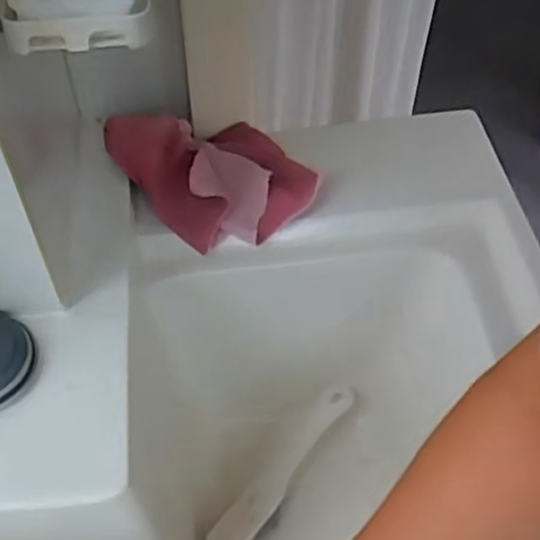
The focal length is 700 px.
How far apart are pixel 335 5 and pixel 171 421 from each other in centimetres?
83.1

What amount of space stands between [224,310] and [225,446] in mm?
139

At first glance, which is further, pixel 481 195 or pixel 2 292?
pixel 481 195

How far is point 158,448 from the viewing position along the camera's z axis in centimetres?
63.6

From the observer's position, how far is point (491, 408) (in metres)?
0.418

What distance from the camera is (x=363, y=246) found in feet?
1.990

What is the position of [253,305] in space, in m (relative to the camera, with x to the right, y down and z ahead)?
(-0.015, 0.032, 0.619)

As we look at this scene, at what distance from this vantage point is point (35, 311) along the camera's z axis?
0.510m

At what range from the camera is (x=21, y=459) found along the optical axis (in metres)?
0.431

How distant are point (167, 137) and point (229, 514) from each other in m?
0.350

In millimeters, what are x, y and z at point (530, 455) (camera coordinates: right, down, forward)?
(145, 105, 407)

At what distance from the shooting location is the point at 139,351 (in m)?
0.613

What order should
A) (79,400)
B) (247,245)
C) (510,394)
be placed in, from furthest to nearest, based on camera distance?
(247,245) > (79,400) > (510,394)

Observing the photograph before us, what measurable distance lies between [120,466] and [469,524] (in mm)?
216

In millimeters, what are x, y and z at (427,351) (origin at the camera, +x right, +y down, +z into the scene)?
(136, 73, 629)

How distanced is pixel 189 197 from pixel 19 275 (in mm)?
168

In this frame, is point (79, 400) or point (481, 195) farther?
point (481, 195)

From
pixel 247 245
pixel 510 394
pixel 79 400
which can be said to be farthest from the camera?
pixel 247 245

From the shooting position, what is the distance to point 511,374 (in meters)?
0.422

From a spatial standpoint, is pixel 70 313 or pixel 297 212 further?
pixel 297 212

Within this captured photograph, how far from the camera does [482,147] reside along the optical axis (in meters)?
0.665

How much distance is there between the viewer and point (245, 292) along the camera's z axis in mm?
613

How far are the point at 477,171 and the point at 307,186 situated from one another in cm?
15.2
